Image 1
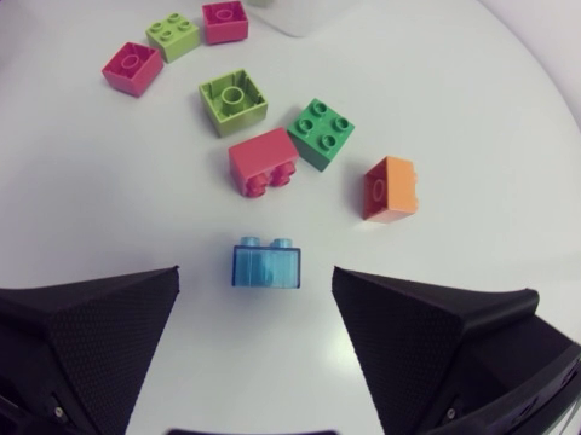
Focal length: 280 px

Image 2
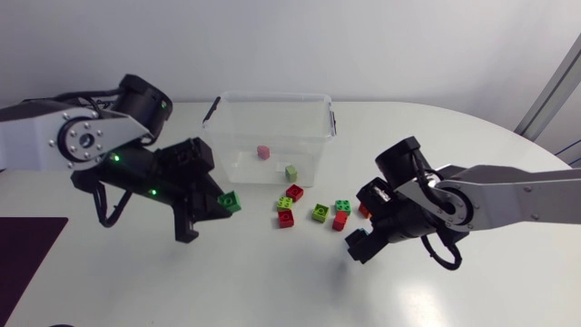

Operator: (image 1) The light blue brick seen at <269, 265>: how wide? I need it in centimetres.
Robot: 1.9
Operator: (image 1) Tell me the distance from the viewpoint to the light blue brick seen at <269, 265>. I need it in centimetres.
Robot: 12.5
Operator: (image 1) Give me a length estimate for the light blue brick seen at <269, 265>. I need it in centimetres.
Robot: 3.1
